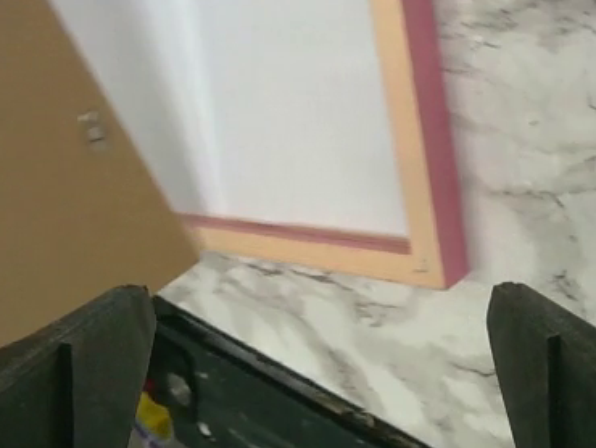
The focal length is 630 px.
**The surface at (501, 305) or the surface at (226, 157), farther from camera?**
the surface at (226, 157)

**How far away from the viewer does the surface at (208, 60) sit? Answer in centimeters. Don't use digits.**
thirty-six centimetres

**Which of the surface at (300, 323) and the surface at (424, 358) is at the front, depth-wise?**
the surface at (424, 358)

